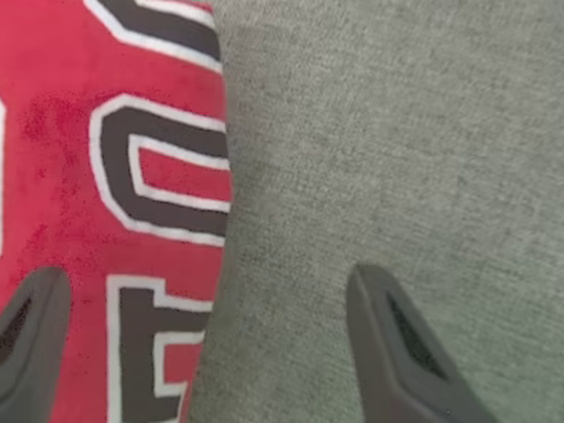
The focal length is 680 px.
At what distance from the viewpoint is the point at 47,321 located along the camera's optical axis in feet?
0.30

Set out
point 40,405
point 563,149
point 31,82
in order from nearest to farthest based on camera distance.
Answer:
point 40,405
point 31,82
point 563,149

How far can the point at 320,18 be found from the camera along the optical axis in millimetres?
174

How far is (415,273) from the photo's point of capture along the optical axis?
15.6 centimetres

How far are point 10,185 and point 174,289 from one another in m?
0.04

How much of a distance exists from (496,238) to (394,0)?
63 millimetres

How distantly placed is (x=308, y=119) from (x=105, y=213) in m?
0.07

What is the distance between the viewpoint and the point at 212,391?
0.16 metres

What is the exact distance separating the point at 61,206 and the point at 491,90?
10.3 centimetres

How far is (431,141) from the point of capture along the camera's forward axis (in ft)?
0.53

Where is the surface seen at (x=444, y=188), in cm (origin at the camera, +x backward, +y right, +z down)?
(-15.9, 3.6, -0.5)

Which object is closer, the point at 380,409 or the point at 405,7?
the point at 380,409

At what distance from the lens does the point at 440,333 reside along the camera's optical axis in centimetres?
15.3

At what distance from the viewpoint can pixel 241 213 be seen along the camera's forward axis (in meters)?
0.16

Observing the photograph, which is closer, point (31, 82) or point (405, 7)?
point (31, 82)

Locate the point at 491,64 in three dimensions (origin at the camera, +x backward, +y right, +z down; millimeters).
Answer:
(-165, 48, -34)

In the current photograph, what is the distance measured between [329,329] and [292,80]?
6.0 cm

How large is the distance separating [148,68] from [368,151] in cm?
6.3

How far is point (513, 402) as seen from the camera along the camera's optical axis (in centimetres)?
14.8

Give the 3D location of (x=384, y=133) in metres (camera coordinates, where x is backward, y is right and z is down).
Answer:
(-0.164, 0.024, -0.018)

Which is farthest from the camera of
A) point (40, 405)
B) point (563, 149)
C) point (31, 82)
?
point (563, 149)

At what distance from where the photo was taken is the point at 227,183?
136 millimetres
